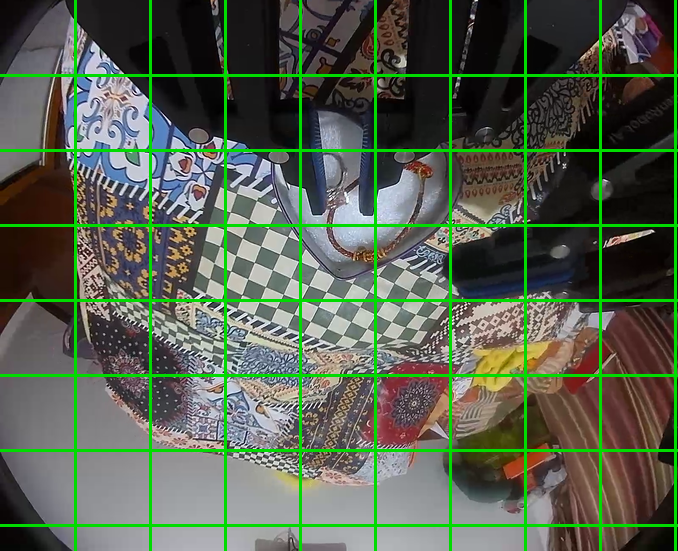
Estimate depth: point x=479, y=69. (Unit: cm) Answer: approx. 4.7 centimetres
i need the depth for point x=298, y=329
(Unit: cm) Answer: approx. 21.4 centimetres
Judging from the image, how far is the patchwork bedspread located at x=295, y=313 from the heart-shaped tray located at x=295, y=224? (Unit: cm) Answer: approx. 8.7 centimetres
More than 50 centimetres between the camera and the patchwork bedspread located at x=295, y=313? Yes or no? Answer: no
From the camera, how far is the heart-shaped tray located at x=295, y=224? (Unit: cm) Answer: approx. 14.5 centimetres
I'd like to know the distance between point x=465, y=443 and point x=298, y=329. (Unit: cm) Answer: approx. 170.1 centimetres
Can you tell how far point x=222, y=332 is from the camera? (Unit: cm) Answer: approx. 21.6 centimetres
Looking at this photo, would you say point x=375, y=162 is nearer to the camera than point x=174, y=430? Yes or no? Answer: yes
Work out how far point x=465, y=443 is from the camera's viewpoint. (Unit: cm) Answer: approx. 128.2 centimetres
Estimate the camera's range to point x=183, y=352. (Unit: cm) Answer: approx. 35.9 centimetres
